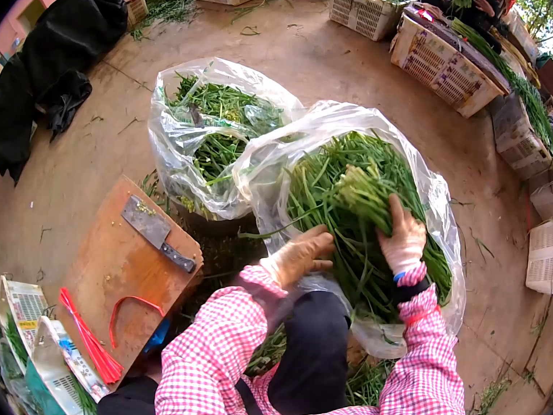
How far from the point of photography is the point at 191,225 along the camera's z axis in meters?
0.77

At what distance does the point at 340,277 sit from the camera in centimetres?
47.2

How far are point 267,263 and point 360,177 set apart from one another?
0.23 meters

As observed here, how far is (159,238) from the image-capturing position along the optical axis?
0.47 meters

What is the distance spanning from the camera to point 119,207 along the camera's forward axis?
49.6 cm

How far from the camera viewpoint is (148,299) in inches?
17.44

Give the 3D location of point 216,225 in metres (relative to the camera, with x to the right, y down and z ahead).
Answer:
(-0.205, 0.063, 0.746)

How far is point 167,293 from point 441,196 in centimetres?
66.9

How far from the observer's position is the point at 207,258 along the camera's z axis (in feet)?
2.45

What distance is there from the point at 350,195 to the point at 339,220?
0.10 m

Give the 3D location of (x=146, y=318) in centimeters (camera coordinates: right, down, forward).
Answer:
(-32.1, 26.7, 42.8)

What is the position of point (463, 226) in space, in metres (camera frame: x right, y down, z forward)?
(0.850, 0.085, 0.744)

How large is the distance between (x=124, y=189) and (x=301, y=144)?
1.578 feet

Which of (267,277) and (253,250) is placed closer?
(267,277)

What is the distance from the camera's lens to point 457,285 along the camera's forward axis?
345mm

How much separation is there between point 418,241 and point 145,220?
60.9cm

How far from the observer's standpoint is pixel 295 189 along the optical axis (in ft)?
1.70

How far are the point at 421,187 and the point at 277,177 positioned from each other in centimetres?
33.2

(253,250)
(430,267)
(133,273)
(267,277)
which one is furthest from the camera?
(253,250)

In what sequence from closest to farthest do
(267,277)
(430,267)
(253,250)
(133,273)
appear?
(267,277) < (430,267) < (133,273) < (253,250)

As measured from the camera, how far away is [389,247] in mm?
383

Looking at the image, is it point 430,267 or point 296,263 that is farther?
point 430,267
